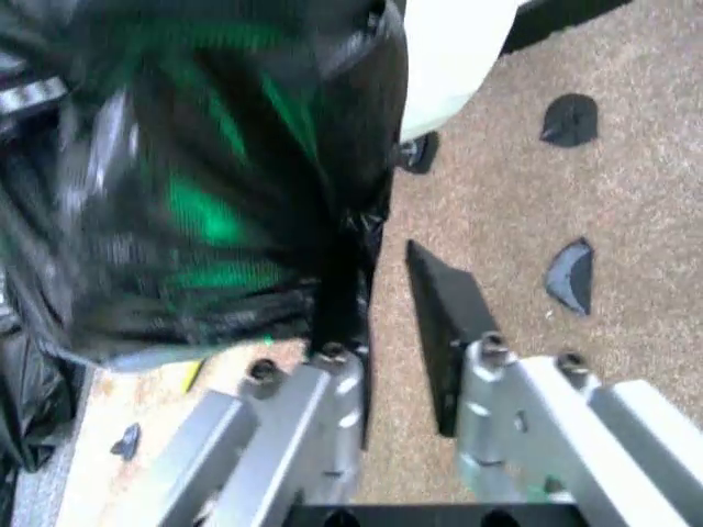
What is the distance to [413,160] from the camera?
558mm

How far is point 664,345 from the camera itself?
34.2 cm

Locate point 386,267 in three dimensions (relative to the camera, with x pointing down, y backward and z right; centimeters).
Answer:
(0.0, -52.2, 5.7)

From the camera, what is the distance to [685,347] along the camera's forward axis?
334 millimetres

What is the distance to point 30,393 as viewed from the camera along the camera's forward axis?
0.732 meters

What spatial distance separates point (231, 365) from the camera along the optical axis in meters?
0.596

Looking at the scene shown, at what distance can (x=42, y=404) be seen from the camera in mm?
736

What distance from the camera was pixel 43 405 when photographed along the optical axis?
736 mm

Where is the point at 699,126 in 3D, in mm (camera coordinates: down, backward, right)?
(-116, -387, 388)

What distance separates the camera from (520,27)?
0.498 metres

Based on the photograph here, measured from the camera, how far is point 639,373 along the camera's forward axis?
0.343m
